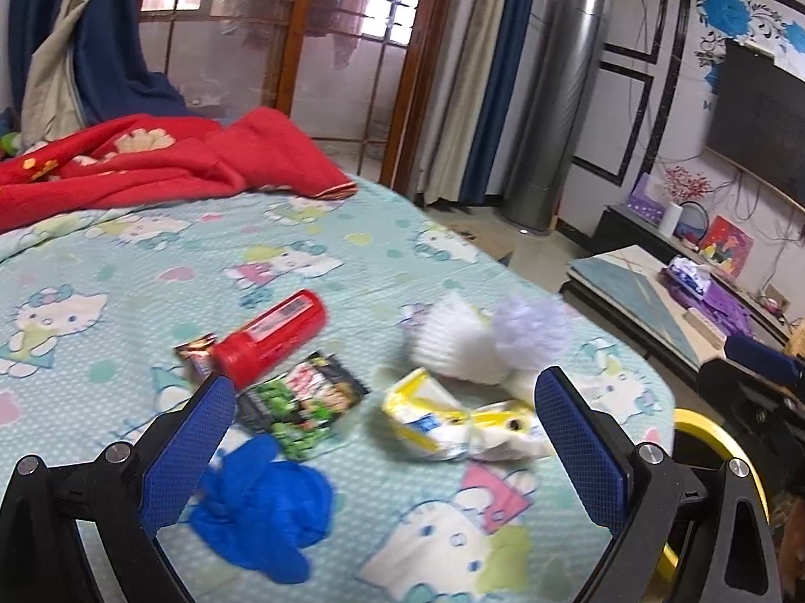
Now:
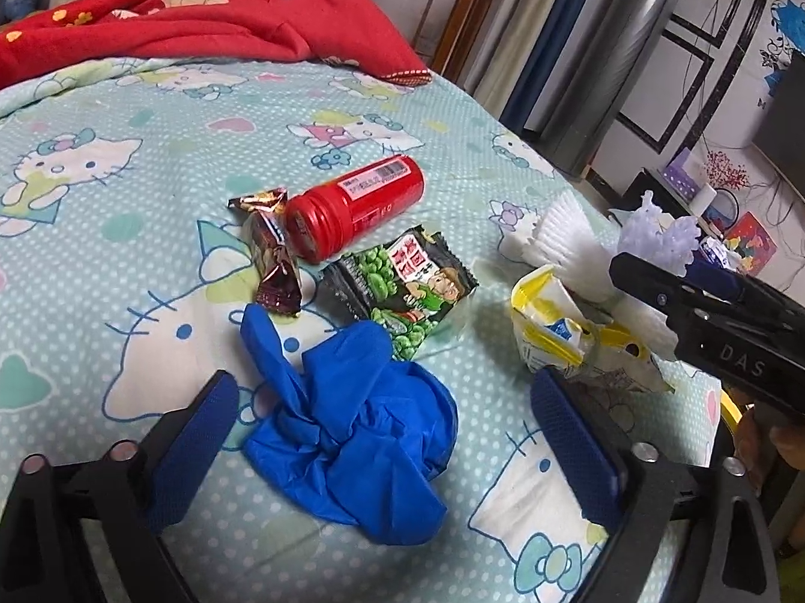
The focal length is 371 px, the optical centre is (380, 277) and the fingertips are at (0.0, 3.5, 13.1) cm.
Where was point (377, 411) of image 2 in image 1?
[260, 496]
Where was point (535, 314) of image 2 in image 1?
[408, 412]
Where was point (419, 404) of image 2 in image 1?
[291, 490]
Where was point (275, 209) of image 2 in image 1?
[208, 351]
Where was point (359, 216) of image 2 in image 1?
[265, 353]
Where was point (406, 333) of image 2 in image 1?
[301, 439]
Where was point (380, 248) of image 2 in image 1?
[279, 377]
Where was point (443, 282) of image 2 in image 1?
[335, 395]
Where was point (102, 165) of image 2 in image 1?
[81, 318]
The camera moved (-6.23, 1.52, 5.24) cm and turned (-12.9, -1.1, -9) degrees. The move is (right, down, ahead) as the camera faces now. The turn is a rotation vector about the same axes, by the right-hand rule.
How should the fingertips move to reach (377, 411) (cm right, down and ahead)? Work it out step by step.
Match in image 1: (260, 496)
Lens distortion: too large to triangulate
Depth by eye ≈ 10.3 cm
Right of the camera ≈ -0.1 cm
Down from the camera ≈ 3.9 cm
From the fingertips = (right, down, depth) − fingertips = (-0.1, 3.9, 10.3) − (0.0, 3.5, 13.1) = (-0.1, 0.4, -2.8) cm
Between the fingers? maybe
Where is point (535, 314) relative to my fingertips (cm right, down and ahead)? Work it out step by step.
Match in image 1: (408, 412)
Lens distortion: small
With the camera's turn undone = (408, 412) rotated by (12.9, 1.1, 9) degrees = (399, 327)
Shift in x = 399 − 535 = -136 px
Pixels from centre = 399 − 380 = 19 px
Depth = (focal length × move right − pixels from centre × move ahead) ÷ shift = (371 × (-6.23) − 19 × 5.24) ÷ (-136) = (-2311.33 − 99.56) ÷ (-136) = -2410.89 ÷ (-136) = 17.7 cm
Right of the camera ≈ 7.9 cm
Down from the camera ≈ 1.9 cm
From the fingertips = (right, down, depth) − fingertips = (7.9, 1.9, 17.7) − (0.0, 3.5, 13.1) = (7.9, -1.6, 4.6) cm
Between the fingers? no
